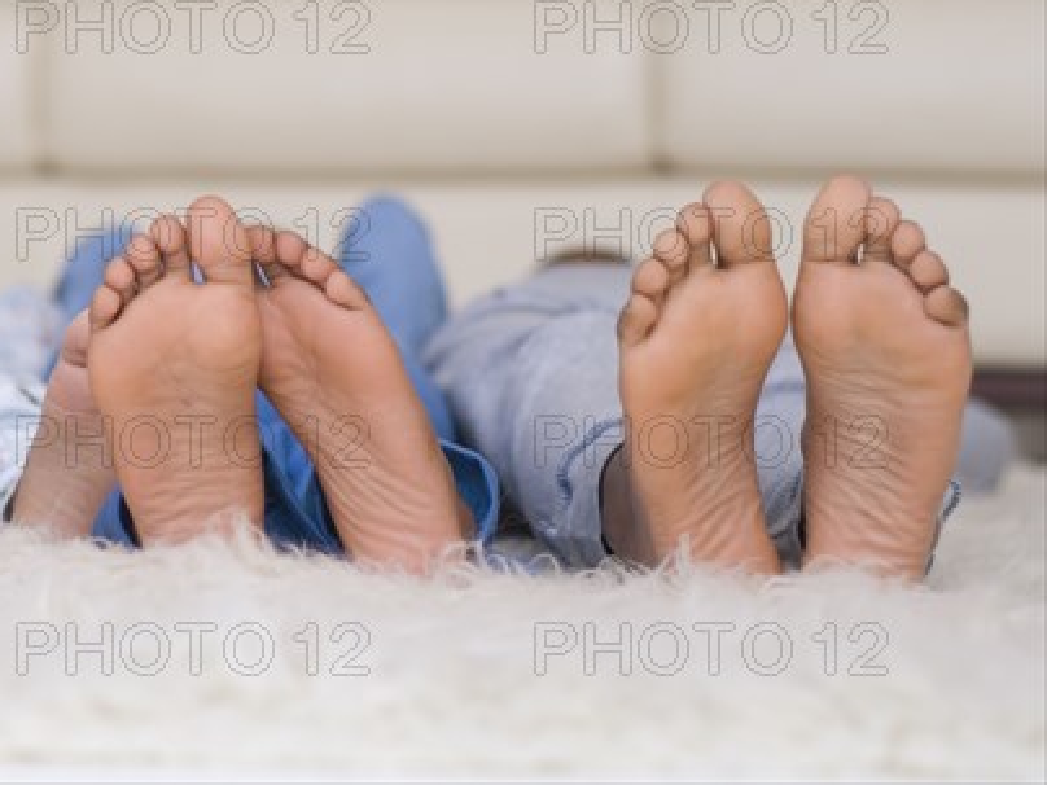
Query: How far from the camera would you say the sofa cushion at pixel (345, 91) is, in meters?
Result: Maybe 3.470 m.
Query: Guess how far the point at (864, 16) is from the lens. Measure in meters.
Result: I'd say 3.334 m.
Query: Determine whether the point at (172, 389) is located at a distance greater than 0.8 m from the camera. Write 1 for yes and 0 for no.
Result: 1
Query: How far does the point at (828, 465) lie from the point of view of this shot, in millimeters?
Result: Maybe 2044 mm.
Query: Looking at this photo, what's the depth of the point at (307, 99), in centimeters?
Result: About 347.4 cm from the camera.
